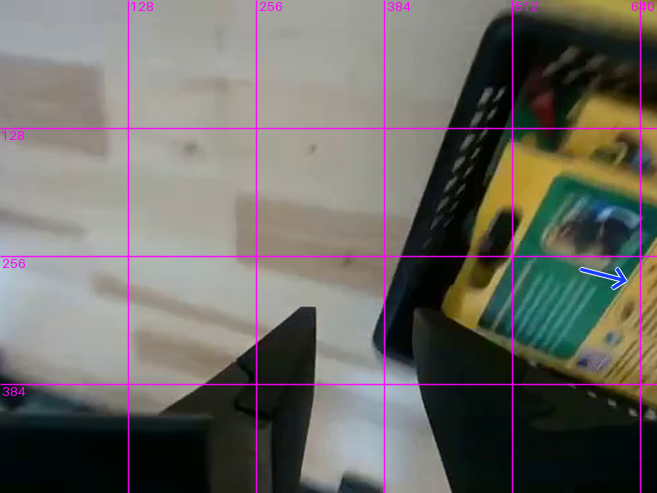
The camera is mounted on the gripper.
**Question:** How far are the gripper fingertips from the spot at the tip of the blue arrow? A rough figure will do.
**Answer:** around 9 cm

